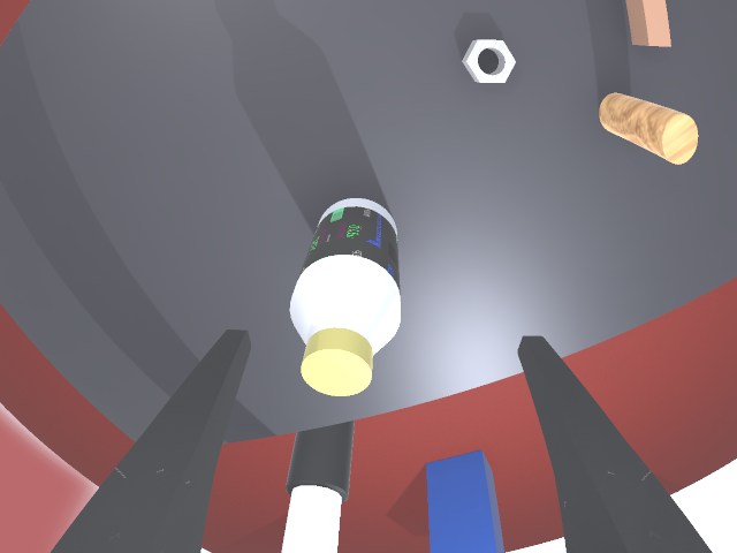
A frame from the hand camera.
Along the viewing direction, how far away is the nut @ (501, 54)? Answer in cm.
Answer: Around 17.7 cm.
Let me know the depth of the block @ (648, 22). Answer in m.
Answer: I'd estimate 0.143 m.
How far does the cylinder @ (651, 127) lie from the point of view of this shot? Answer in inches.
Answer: I'd estimate 5.8 in.
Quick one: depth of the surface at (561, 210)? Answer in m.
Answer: The camera is 0.238 m from the surface at (561, 210).
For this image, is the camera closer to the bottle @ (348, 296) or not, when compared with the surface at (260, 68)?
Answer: yes
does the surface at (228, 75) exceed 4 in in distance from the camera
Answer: yes
